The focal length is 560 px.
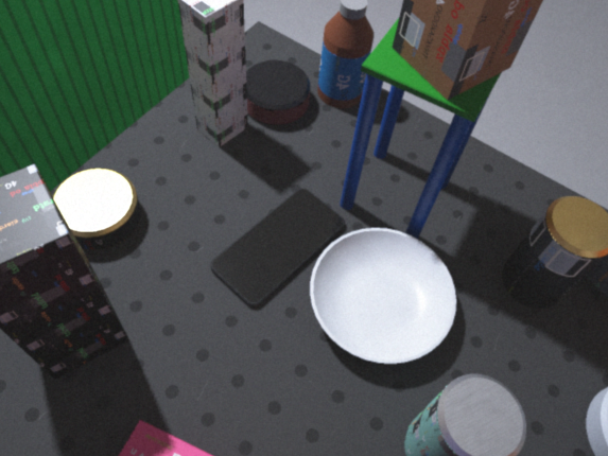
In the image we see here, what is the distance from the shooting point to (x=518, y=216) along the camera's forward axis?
649 mm

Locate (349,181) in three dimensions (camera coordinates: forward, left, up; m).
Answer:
(0.594, -0.049, 0.049)

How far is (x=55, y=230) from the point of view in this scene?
1.236 ft

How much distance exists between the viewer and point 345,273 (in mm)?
590

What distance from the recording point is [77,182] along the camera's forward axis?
595mm

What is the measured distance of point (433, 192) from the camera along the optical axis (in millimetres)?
537

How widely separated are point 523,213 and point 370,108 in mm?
267

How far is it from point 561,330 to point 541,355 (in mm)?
39

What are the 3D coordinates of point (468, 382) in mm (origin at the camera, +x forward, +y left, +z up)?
(419, -123, -115)

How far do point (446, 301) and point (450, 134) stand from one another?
18.0cm

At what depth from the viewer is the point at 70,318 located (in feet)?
1.50

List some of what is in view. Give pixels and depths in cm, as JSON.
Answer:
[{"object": "box", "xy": [27, 270], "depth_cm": 38.2}, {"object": "can", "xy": [466, 432], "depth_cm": 40.1}]

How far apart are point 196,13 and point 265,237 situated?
232 mm

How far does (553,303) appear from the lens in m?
0.58

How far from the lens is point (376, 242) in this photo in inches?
23.54
